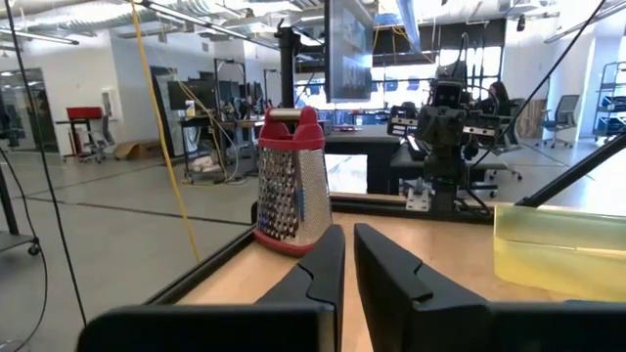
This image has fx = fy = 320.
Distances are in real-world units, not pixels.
the spot at pixel x=223, y=147–the spot at pixel x=241, y=203 distance ... 4.1 ft.
depth to the spot at pixel x=405, y=312 ... 0.2 ft.
distance camera to the spot at pixel x=223, y=147 ... 13.8 ft.
the spot at pixel x=579, y=93 camera range ... 15.1 ft.
the spot at pixel x=241, y=203 z-depth ... 10.7 ft.
measured depth of the spot at pixel x=172, y=92 ... 13.8 ft.
